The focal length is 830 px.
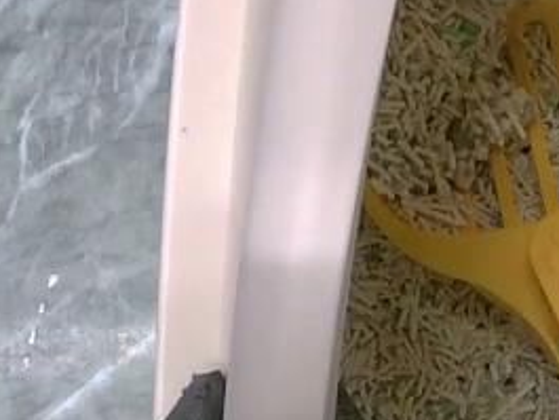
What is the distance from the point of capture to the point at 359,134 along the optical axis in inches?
3.46

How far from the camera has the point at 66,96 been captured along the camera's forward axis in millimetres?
307

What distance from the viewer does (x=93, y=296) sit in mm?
288

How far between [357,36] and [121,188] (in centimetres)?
22.1

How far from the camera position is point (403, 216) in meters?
0.223

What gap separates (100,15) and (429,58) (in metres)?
0.140

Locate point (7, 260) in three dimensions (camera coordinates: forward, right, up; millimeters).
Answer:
(292, -95, -18)

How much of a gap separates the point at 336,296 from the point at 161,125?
0.223m

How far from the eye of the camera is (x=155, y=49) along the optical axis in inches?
12.17

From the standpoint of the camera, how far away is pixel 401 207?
0.224m

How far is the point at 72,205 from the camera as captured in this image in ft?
0.972

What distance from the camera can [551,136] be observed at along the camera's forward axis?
9.04 inches

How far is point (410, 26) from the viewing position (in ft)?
0.740

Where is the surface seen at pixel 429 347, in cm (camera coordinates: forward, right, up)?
(22.0, 4.1, -3.7)

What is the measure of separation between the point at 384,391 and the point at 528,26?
10.7cm

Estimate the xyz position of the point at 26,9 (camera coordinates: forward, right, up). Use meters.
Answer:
(0.315, -0.092, 0.072)

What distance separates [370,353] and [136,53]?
0.497 feet

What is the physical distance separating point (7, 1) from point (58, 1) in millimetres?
19
